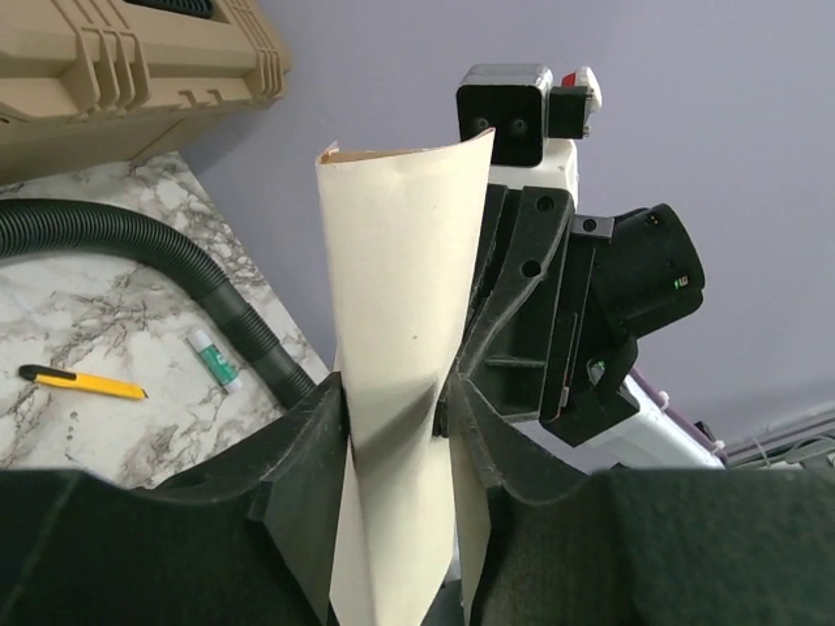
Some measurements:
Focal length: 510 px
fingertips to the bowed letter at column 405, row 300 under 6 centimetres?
Yes.
